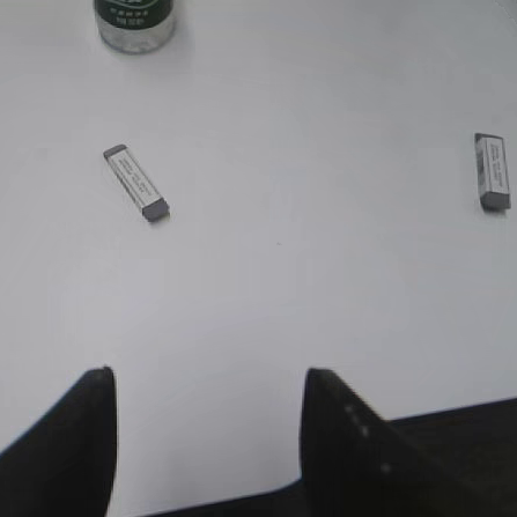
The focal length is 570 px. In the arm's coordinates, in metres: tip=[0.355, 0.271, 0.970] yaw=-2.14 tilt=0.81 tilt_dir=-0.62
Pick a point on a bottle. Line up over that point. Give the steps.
Bottle: pixel (134, 26)
Where the gripper would land: (182, 477)
Gap right in the image ≈ -0.039 m
Gap up in the image ≈ 0.295 m
Image right, in the arm's axes = (cos(yaw), sin(yaw)) = (cos(-2.14), sin(-2.14)) = (-0.539, -0.842)
Image up, in the arm's axes = (-sin(yaw), cos(yaw)) = (0.842, -0.539)
Move = gap right × image right + gap up × image up = -0.039 × (-0.539, -0.842) + 0.295 × (0.842, -0.539) = (0.269, -0.126) m
Goal = tip + move = (0.355, 0.271) + (0.269, -0.126) = (0.624, 0.145) m
Distance to move = √(0.269² + (-0.126)²) = 0.297 m
Lined up to begin with (within 0.02 m)? 0.297 ≥ 0.02, so no
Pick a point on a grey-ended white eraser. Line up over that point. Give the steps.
Grey-ended white eraser: pixel (494, 193)
Where the gripper would land: (182, 477)
Gap right in the image ≈ 0.201 m
Gap up in the image ≈ 0.176 m
Image right, in the arm's axes = (cos(yaw), sin(yaw)) = (cos(-2.14), sin(-2.14)) = (-0.539, -0.842)
Image up, in the arm's axes = (-sin(yaw), cos(yaw)) = (0.842, -0.539)
Move = gap right × image right + gap up × image up = 0.201 × (-0.539, -0.842) + 0.176 × (0.842, -0.539) = (0.040, -0.264) m
Goal = tip + move = (0.355, 0.271) + (0.040, -0.264) = (0.395, 0.007) m
Distance to move = √(0.040² + (-0.264)²) = 0.267 m
Lined up to begin with (within 0.02 m)? 0.267 ≥ 0.02, so no
